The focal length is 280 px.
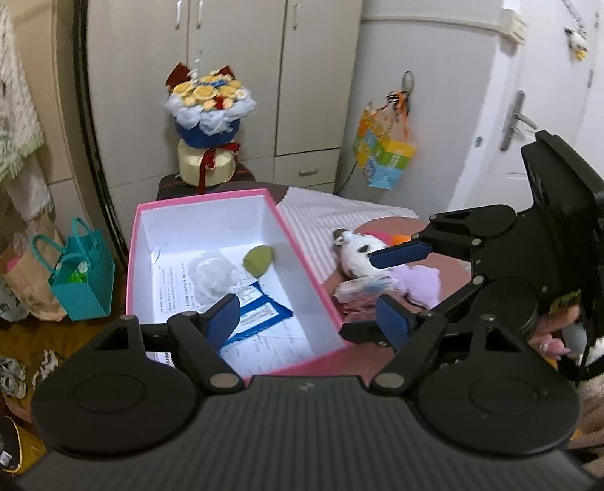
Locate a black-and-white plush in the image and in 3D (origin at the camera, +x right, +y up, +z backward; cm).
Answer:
(357,252), at (7.9, -2.9, -41.8)

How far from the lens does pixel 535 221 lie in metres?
0.14

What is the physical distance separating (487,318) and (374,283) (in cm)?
29.7

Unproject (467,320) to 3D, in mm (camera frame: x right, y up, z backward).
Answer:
(87, -46, -127)

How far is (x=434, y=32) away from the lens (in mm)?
672

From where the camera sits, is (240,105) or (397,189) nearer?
(240,105)

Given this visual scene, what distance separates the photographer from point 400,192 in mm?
1009

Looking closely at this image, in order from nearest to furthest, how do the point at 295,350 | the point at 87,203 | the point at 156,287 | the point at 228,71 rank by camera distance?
the point at 295,350 → the point at 156,287 → the point at 228,71 → the point at 87,203

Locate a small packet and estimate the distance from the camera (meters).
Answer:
(361,287), 0.384 meters

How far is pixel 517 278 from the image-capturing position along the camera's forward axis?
12.7cm

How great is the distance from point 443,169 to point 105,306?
48.52 inches

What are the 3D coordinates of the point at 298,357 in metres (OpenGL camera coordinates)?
(-0.008, -0.156, -0.330)

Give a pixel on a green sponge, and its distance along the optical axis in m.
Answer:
[258, 260], 0.424 m

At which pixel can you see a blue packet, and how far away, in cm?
(261,316), 34.9 cm

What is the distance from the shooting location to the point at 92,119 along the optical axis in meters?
0.73

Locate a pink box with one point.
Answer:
(307, 261)

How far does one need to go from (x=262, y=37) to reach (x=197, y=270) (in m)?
0.87

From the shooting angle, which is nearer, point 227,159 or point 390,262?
point 390,262

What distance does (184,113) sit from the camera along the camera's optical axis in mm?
637

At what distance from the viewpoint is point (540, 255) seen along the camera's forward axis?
0.12 metres

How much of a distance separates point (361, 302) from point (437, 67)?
79.4 centimetres

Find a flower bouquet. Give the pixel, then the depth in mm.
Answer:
[208,113], 663 mm

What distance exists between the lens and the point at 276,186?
681mm
